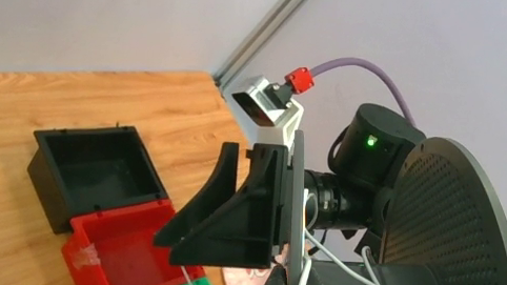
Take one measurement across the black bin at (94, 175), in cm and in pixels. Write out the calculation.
True span ≈ 16.5 cm
Opposite edges: (35, 186), (146, 149)
Span in the image = sqrt((146 - 35)^2 + (186 - 149)^2) = 117 px
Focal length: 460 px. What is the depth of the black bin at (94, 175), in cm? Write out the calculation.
Distance = focal length * true span / span in the image = 460 * 16.5 / 117 = 64.9 cm
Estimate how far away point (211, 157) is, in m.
0.856
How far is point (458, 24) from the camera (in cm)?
73.2
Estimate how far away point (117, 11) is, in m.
0.665
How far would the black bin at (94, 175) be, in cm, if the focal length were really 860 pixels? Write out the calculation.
Distance = focal length * true span / span in the image = 860 * 16.5 / 117 = 121.3 cm
